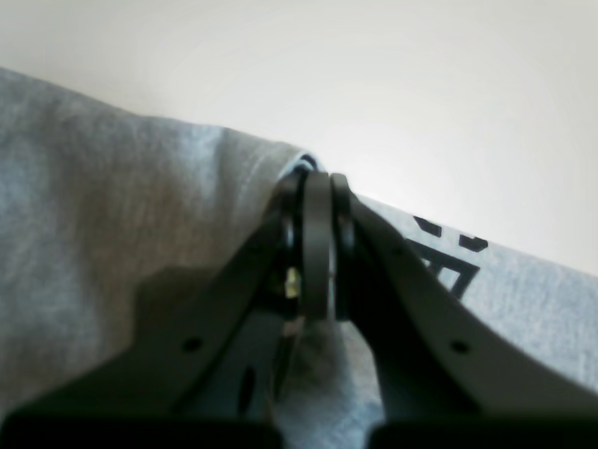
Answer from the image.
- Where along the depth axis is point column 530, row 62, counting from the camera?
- 6.2 in.
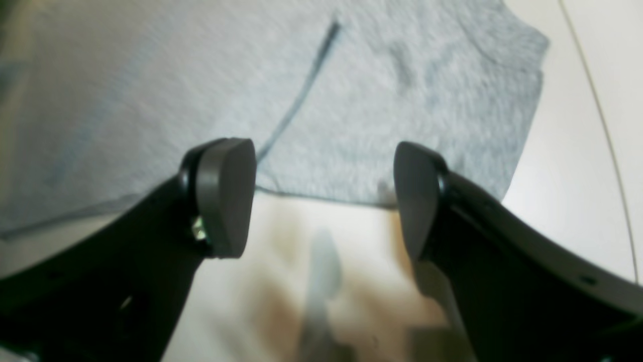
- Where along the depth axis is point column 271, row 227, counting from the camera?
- 8.3 in.
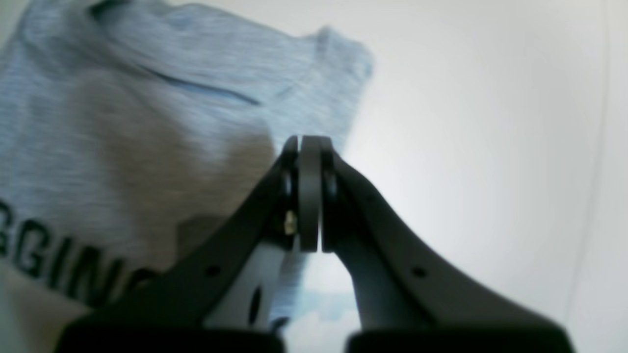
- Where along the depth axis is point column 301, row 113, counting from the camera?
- 8.0 in.
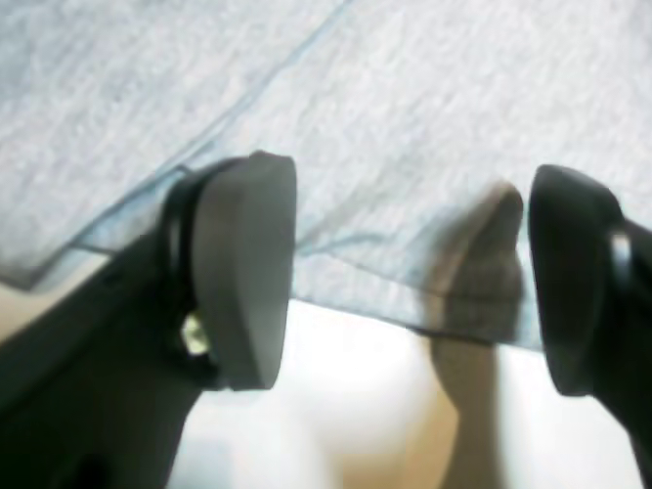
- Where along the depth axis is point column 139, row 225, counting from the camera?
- 4.6 in.
